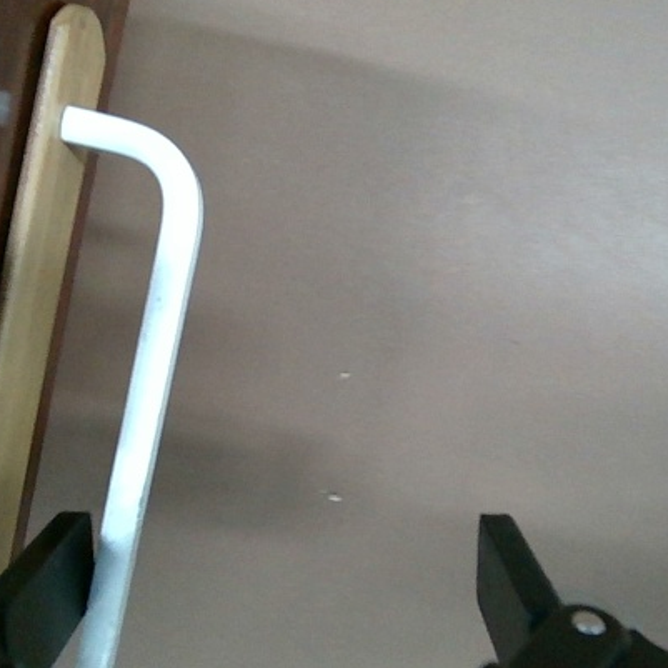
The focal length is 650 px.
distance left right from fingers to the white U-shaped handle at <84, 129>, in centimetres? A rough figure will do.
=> My estimate is 4 centimetres left.
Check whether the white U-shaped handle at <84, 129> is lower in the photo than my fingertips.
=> No.
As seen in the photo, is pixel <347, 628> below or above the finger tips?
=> In the photo, pixel <347, 628> is below the finger tips.
